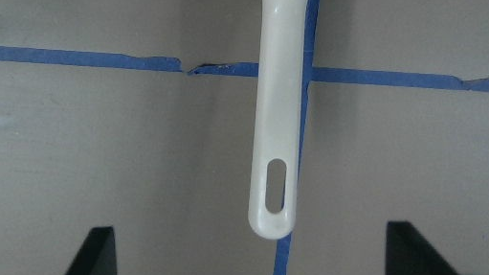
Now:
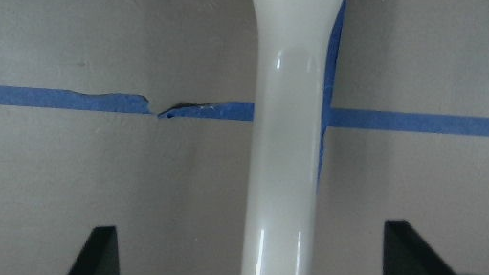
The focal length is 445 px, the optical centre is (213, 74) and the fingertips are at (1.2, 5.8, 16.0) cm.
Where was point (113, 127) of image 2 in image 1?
[154, 82]
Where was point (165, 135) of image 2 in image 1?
[192, 88]
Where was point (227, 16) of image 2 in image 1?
out of view
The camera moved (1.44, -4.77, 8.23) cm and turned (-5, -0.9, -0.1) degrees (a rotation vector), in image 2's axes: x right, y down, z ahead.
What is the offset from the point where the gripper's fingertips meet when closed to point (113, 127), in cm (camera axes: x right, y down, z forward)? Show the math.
Same point in image 1: (154, 82)
Lens distortion: small
Corrected for the turn = (154, 82) rotated by (5, 0.9, 0.1) degrees = (161, 43)
Shift in y = 43 - 127 = -84 px
Pixels from centre = 43 - 74 = -31 px
Depth = (focal length * move down - pixels from centre * move ahead) / shift = (445 * (-4.77) - (-31) * 8.23) / (-84) = (-2122.65 - (-255.13)) / (-84) = -1867.52 / (-84) = 22.2 cm
Right of the camera = (x - centre x) * depth / focal length = (113 - 213) * 22.2 / 445 = -5.0 cm
Down from the camera = (y - centre y) * depth / focal length = (127 - 74) * 22.2 / 445 = 2.6 cm
Offset = (right, down, depth) - fingertips = (-5.0, 2.6, 22.2) - (1.2, 5.8, 16.0) = (-6.2, -3.2, 6.2) cm
If I closed now, would that point be between the fingertips? no
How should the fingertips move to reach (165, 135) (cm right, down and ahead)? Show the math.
Same point in image 1: (192, 88)
Lens distortion: small
Corrected for the turn = (192, 88) rotated by (5, 0.9, 0.1) degrees = (199, 49)
Shift in y = 49 - 135 = -86 px
Pixels from centre = 49 - 74 = -25 px
Depth = (focal length * move down - pixels from centre * move ahead) / shift = (445 * (-4.77) - (-25) * 8.23) / (-86) = (-2122.65 - (-205.75)) / (-86) = -1916.9 / (-86) = 22.3 cm
Right of the camera = (x - centre x) * depth / focal length = (165 - 213) * 22.3 / 445 = -2.4 cm
Down from the camera = (y - centre y) * depth / focal length = (135 - 74) * 22.3 / 445 = 3.1 cm
Offset = (right, down, depth) - fingertips = (-2.4, 3.1, 22.3) - (1.2, 5.8, 16.0) = (-3.6, -2.7, 6.3) cm
If I closed now, would that point be between the fingertips? no
